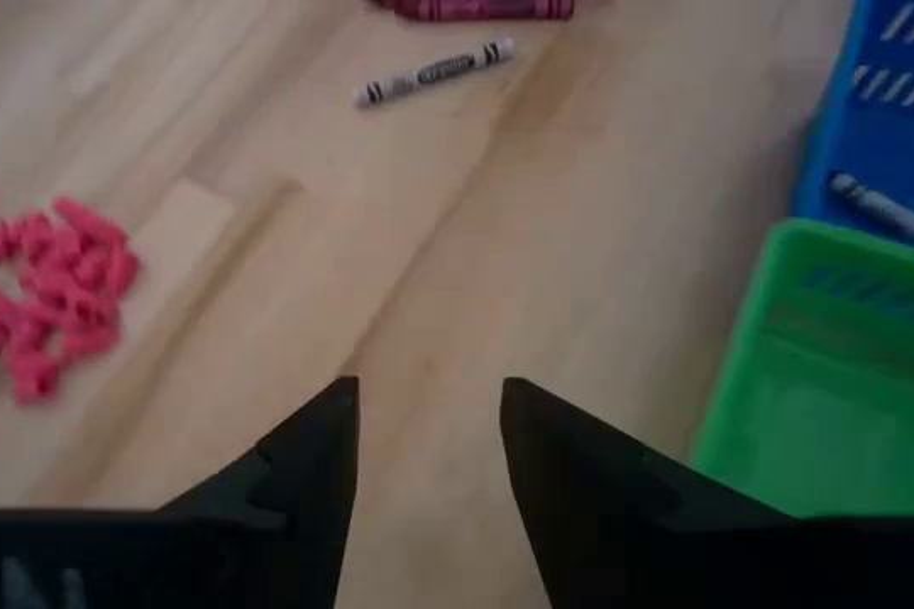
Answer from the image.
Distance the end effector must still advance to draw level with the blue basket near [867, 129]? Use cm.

13.8

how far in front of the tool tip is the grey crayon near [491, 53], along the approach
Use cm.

20.7

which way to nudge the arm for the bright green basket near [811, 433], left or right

right

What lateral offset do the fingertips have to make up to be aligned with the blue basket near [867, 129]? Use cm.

18.7 to the right

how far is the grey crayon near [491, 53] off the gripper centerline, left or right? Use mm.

43 to the right

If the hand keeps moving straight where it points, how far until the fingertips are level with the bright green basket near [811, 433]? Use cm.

6.8

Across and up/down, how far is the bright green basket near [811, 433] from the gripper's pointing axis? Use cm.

13.9 to the right / 5.0 down

